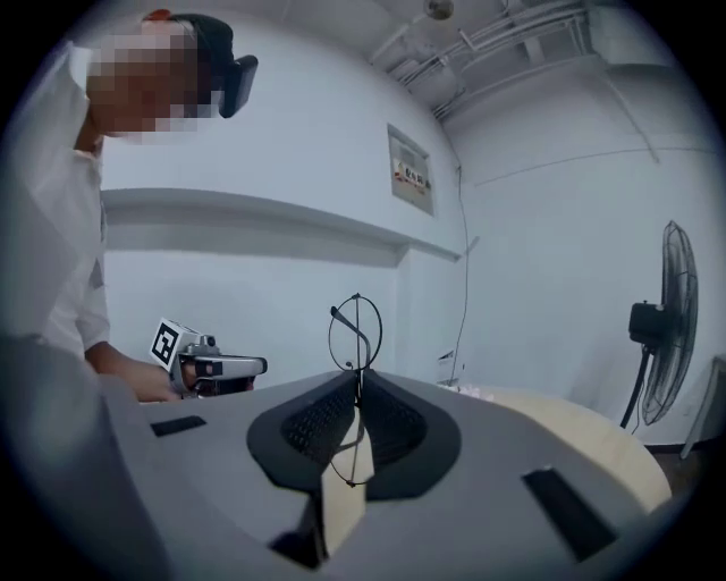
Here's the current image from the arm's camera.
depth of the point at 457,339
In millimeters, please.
The depth is 1352 millimeters.

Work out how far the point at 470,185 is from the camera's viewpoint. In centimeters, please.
I'd estimate 127.8 centimeters.

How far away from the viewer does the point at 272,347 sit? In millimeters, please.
Its depth is about 635 millimeters.

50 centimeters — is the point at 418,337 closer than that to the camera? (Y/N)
N

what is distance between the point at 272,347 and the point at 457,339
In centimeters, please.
Roughly 140.1 centimeters.

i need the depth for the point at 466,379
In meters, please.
It's roughly 1.317 meters from the lens.

